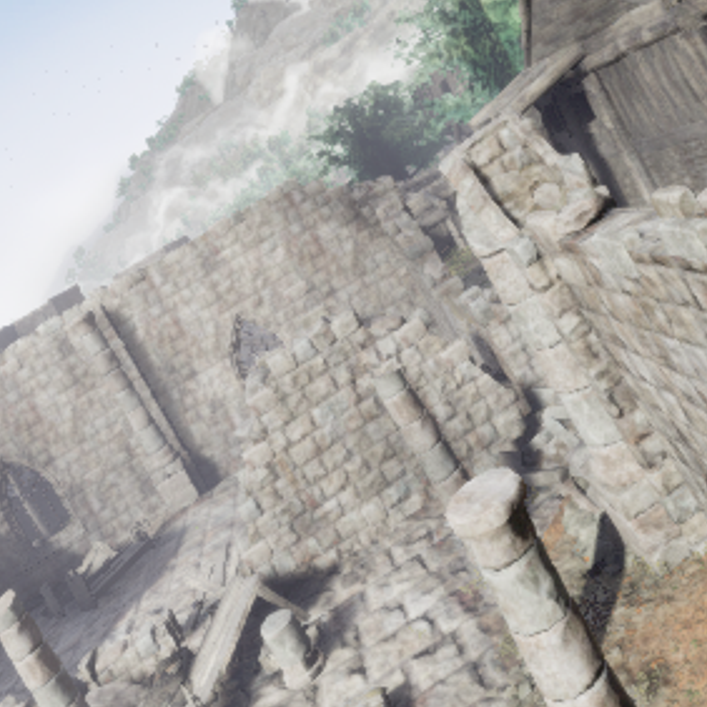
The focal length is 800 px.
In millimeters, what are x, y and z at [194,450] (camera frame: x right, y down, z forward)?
(-4957, 2722, 25657)

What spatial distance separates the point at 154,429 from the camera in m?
24.9

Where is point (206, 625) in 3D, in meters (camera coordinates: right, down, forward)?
(-2.88, 5.04, 16.75)

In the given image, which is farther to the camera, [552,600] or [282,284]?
[282,284]

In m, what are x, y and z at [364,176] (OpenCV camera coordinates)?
(0.78, -12.77, 55.36)

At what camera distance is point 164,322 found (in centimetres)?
2480

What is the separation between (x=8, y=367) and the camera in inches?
964

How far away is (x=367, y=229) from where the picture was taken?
81.8 feet

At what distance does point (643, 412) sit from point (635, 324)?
212cm

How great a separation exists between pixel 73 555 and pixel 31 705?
9.45 m

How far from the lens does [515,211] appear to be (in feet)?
34.2

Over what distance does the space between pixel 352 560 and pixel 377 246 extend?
11.5 meters

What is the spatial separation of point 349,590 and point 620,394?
7.05m

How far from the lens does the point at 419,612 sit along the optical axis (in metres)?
13.4

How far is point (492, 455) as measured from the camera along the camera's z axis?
16267 mm

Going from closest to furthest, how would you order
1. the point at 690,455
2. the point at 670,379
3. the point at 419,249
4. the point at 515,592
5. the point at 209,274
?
the point at 515,592 < the point at 670,379 < the point at 690,455 < the point at 419,249 < the point at 209,274

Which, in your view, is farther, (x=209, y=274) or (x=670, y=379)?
(x=209, y=274)

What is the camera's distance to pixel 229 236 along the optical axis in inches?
963

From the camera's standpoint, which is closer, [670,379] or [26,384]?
[670,379]

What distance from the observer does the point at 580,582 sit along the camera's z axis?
1172cm

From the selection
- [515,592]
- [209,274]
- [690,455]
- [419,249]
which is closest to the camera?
[515,592]

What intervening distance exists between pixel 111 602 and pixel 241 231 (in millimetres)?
10657

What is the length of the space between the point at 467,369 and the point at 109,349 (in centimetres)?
1265
